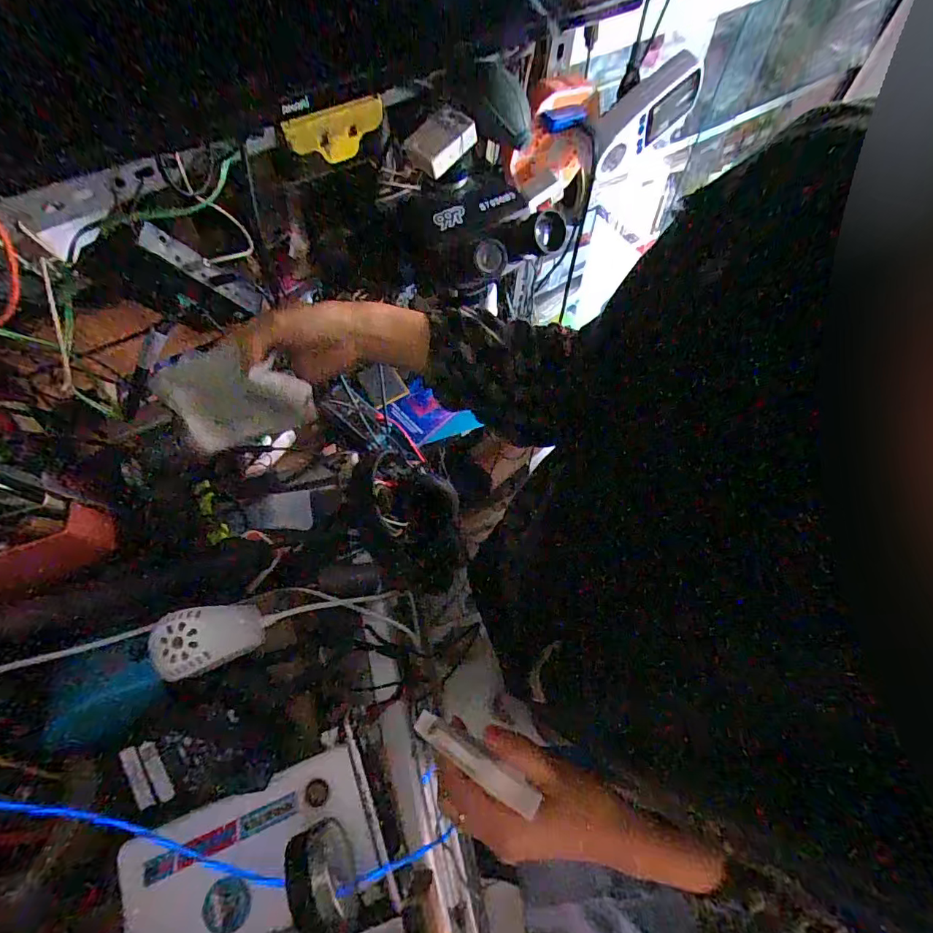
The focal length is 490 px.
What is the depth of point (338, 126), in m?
0.454
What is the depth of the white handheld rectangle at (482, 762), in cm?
31.3
